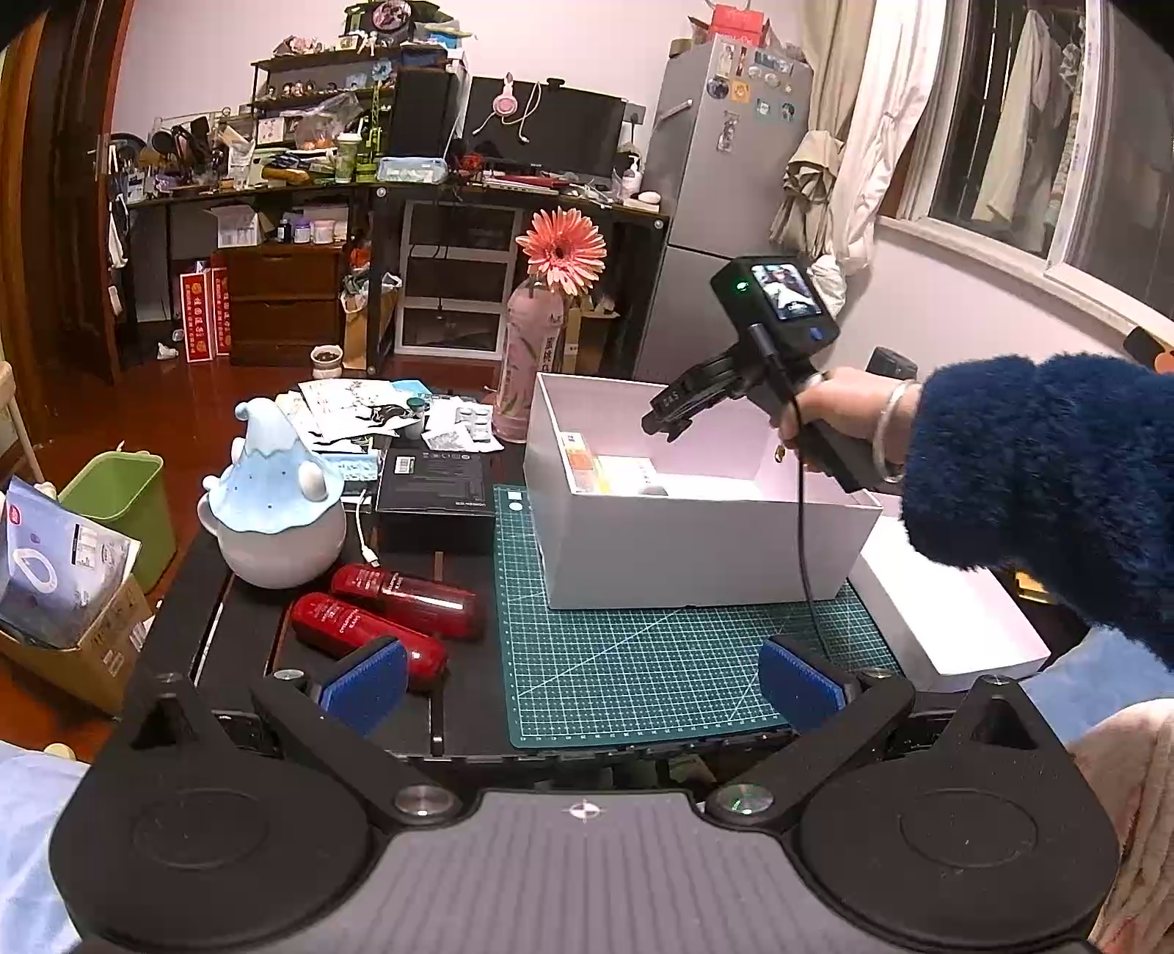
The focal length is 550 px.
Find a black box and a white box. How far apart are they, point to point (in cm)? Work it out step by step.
Black box: at (434, 501), depth ≈ 44.1 cm
White box: at (719, 541), depth ≈ 41.5 cm
Difference across the image ≈ 23.1 cm
Depth difference = 44.1 - 41.5 = 2.6 cm
Distance = √(difference across the image² + depth difference²) = √(23.1² + 2.6²) = 23.2 cm
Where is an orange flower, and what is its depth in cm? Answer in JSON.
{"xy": [564, 246], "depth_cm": 51.9}
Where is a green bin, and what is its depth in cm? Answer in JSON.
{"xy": [119, 492], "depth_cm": 87.5}
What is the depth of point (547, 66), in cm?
159.2
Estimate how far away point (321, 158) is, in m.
1.423
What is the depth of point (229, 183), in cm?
140.0
